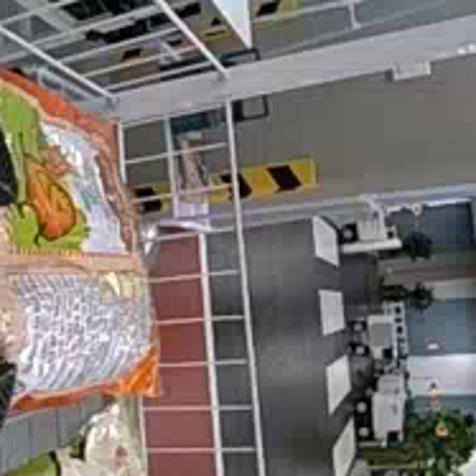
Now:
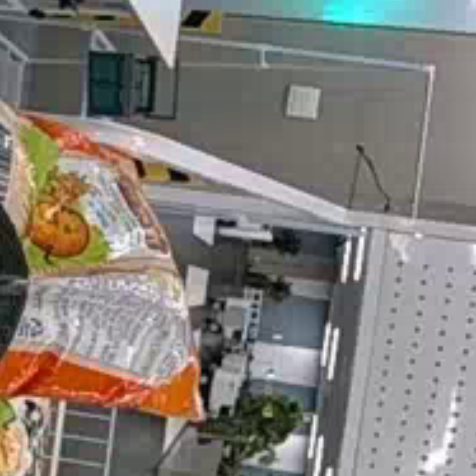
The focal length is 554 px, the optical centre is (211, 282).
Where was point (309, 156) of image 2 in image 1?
[433, 119]
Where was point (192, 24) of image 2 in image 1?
[266, 12]
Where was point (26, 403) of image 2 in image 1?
out of view
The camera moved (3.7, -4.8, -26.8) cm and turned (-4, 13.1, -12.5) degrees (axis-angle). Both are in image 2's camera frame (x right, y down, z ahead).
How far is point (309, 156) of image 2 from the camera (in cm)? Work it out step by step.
In image 1: (433, 119)
Lens distortion: small
With the camera's turn undone = (433, 119) rotated by (4, -13.1, 12.5) degrees = (332, 125)
Parallax in y = 125 − 156 = -31 px
Pixels from centre = 125 − 282 = -157 px
Depth = (focal length × move down − pixels from centre × move ahead) / parallax = (554 × (-4.8) − (-157) × (-26.8)) / (-31) = (-2659.2 − 4207.6) / (-31) = -6866.8 / (-31) = 221.5 cm
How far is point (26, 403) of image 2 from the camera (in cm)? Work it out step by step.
In image 1: out of view, so can't triangulate
Estimated depth ≈ 52.8 cm
